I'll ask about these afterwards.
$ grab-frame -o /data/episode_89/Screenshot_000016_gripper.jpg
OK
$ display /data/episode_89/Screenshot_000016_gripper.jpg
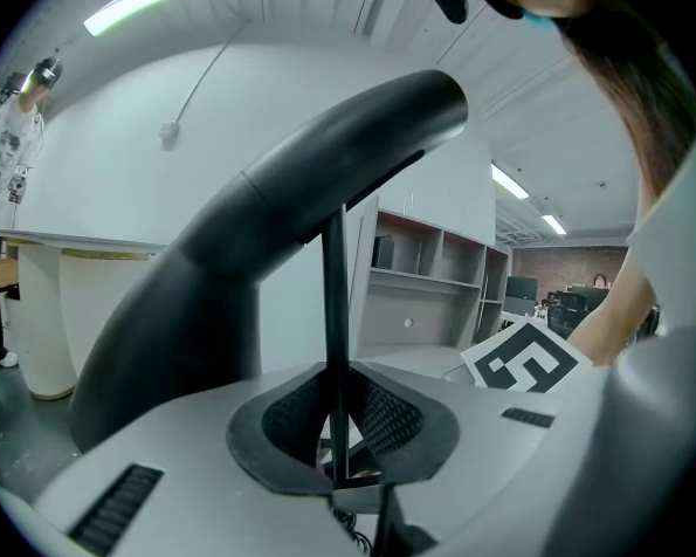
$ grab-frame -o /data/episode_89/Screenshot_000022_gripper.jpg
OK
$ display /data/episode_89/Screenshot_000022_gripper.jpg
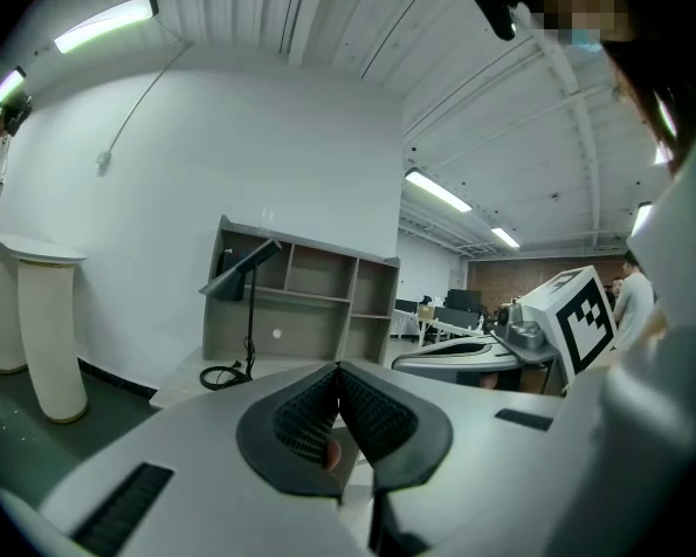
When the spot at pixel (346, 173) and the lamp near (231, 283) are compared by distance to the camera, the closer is the lamp near (231, 283).
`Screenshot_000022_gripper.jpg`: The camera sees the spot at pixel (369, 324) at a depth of 102.9 cm.
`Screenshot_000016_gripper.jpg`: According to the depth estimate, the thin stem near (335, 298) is 9.8 cm from the camera.
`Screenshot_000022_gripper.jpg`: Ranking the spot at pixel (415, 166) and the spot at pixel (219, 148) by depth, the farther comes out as the spot at pixel (415, 166).
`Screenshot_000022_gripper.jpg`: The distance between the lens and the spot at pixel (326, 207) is 92.1 cm.
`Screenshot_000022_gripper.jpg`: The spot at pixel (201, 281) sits 68.0 cm from the camera.
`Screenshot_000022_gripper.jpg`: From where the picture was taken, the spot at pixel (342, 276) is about 93.9 cm away.
